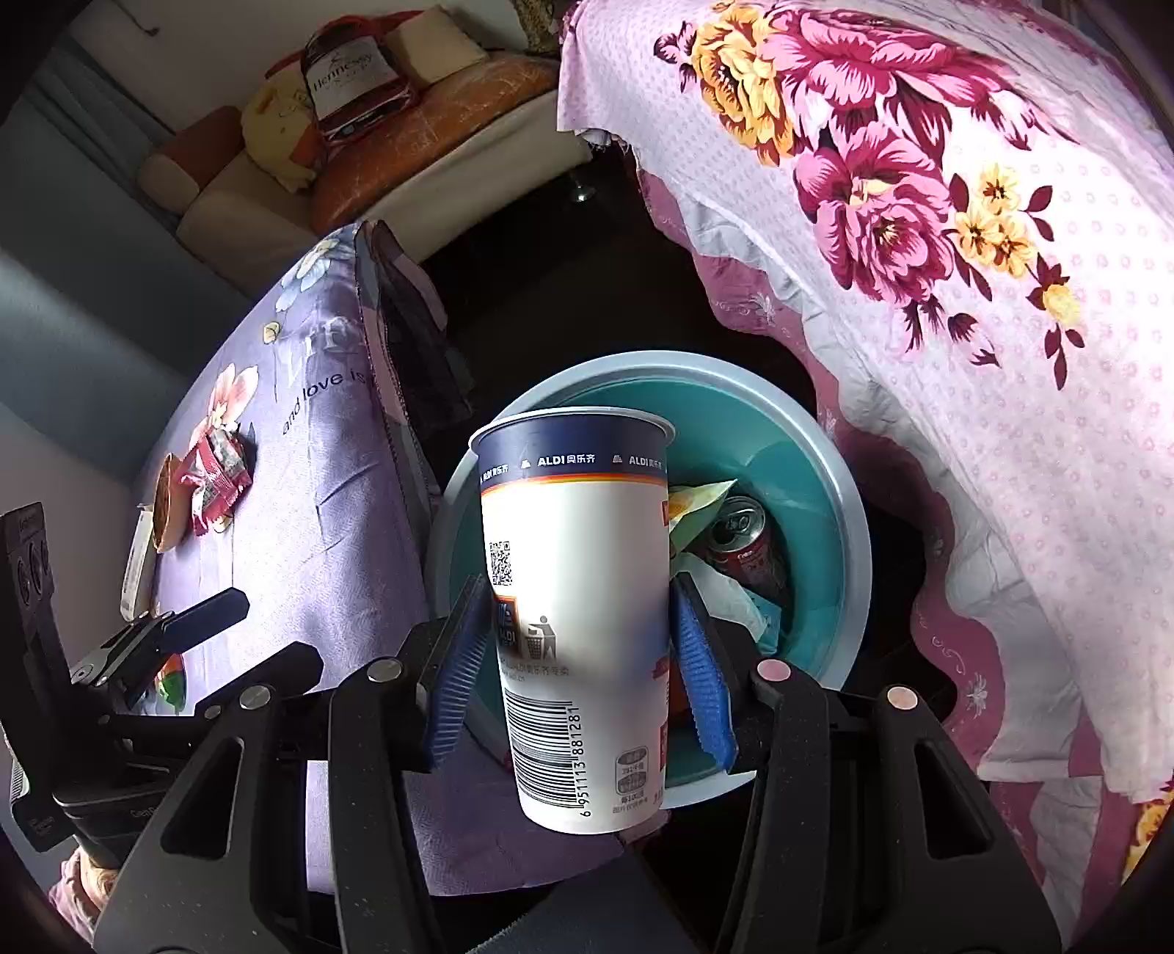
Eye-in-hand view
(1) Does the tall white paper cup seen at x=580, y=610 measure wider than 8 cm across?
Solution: No.
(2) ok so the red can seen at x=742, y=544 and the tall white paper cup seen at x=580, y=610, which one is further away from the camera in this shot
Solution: That's the red can.
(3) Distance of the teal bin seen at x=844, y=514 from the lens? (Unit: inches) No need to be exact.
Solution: It's 7 in away.
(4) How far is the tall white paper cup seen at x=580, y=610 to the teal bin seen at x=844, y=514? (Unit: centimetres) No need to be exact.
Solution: Roughly 14 cm.
